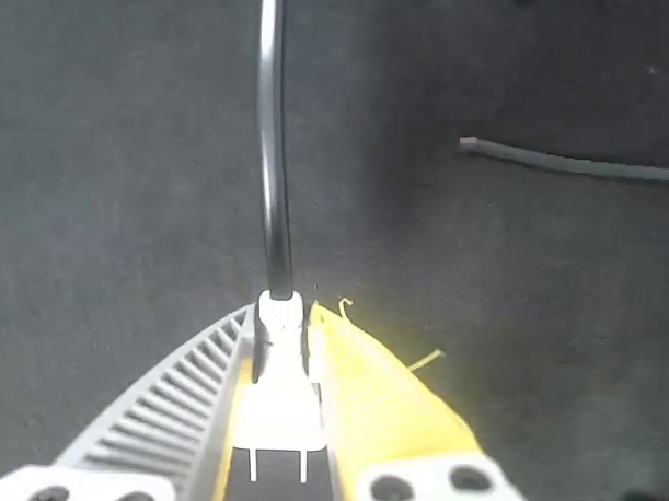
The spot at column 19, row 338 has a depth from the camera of 0.212 m.
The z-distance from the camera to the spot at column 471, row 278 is 0.189 m.
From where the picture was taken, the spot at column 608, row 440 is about 0.213 m away.
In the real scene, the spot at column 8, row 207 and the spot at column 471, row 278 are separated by 0.178 m, point to point.
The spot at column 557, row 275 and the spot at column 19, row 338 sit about 0.222 m from each other.
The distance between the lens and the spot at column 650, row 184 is 0.174 m.
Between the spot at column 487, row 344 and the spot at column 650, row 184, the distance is 0.080 m.
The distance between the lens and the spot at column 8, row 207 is 0.188 m.
